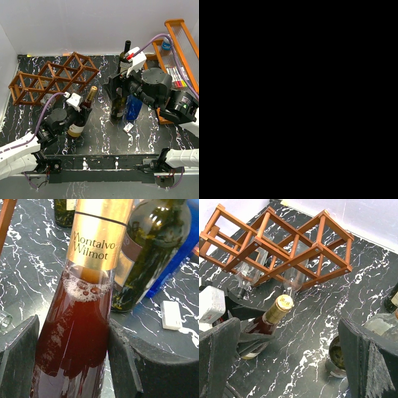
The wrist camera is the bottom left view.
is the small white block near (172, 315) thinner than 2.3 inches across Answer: Yes.
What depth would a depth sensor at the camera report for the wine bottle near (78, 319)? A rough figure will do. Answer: Approximately 4 inches.
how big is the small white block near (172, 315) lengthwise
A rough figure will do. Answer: Approximately 2 inches.
